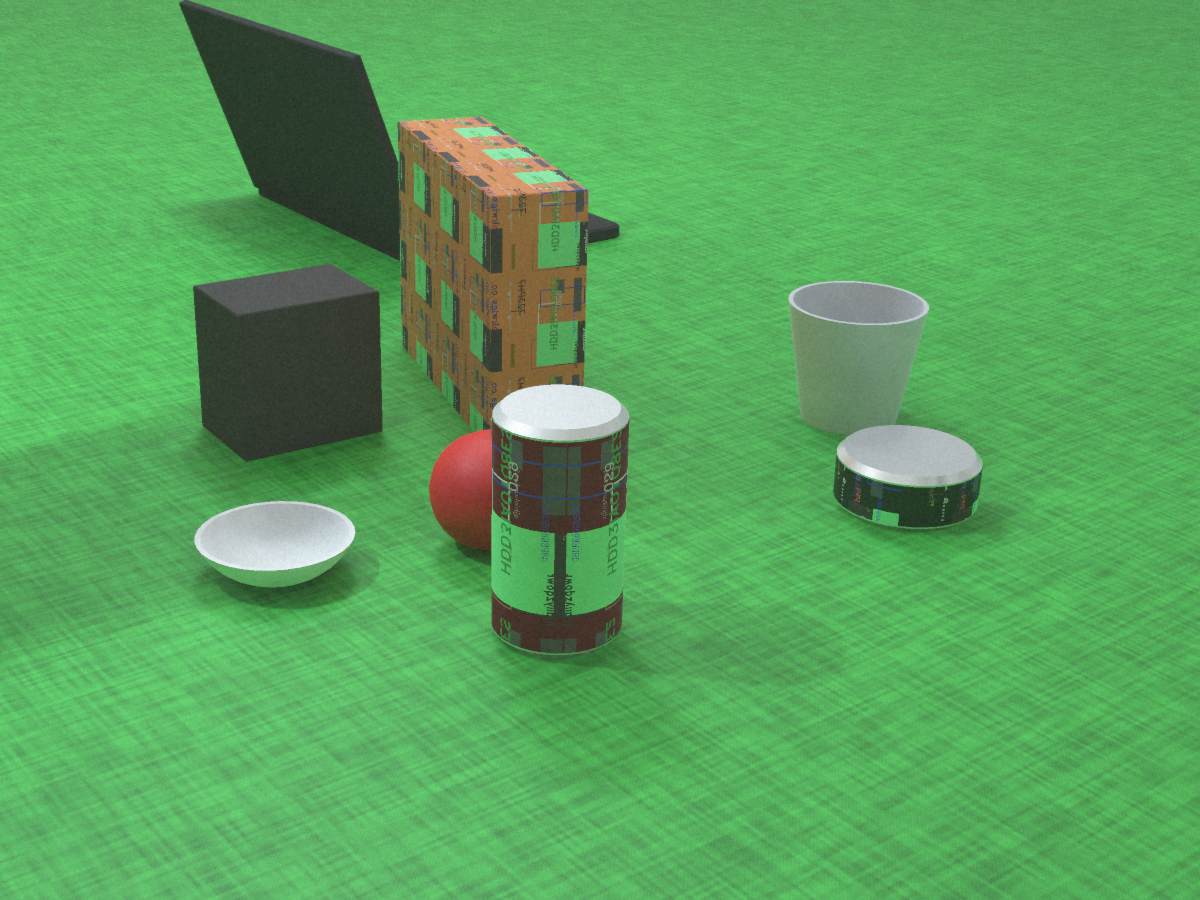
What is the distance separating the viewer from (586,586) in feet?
2.747

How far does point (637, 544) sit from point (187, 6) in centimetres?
79.8

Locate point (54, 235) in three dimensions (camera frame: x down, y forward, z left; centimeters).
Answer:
(-18.5, 149.5, 47.0)

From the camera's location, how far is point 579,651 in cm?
85.0

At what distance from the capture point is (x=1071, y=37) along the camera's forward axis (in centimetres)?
257.9

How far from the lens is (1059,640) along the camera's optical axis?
884 mm

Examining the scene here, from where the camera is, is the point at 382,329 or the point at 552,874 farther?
the point at 382,329

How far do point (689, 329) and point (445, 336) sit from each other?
0.236m

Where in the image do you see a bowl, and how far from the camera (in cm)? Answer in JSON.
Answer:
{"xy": [275, 542], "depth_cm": 95.2}

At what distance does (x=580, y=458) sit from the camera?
80.9 centimetres

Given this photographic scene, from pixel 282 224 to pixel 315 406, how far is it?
51.1 cm

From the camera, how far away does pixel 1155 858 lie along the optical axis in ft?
2.350

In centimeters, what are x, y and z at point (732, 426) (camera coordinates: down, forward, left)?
(-1.5, 113.7, -8.7)

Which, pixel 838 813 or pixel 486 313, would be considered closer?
pixel 838 813

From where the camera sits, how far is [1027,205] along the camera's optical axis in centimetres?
167.7

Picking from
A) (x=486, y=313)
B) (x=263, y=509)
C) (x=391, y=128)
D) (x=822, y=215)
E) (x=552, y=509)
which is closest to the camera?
(x=552, y=509)

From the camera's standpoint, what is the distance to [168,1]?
2657mm

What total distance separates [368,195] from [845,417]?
0.502 meters

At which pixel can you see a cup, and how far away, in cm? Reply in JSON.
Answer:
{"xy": [854, 356], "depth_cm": 109.8}
